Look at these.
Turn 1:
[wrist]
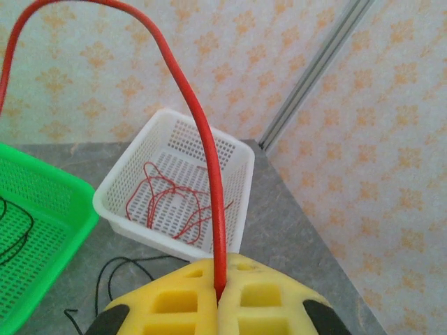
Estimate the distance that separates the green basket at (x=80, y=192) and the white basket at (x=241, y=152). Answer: Roughly 15.2 inches
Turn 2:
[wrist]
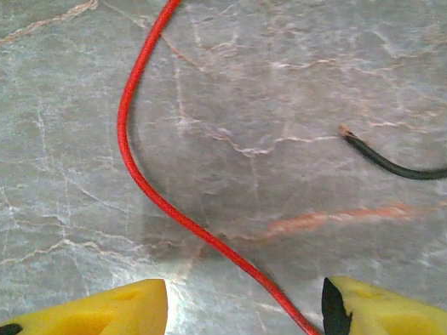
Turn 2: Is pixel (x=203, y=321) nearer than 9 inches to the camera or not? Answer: Yep
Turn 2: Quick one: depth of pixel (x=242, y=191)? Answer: Roughly 4.8 inches
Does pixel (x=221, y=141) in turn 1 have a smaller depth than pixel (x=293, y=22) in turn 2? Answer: Nope
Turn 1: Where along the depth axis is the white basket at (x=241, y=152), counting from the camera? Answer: Roughly 27.6 inches
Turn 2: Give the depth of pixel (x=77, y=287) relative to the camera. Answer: Roughly 5.0 inches
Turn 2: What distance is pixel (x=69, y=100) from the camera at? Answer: Roughly 4.7 inches
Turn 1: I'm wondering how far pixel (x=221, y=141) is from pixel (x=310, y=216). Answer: Roughly 15.0 inches
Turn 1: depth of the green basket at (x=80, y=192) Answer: Roughly 18.0 inches
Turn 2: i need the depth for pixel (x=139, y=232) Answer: Roughly 4.9 inches
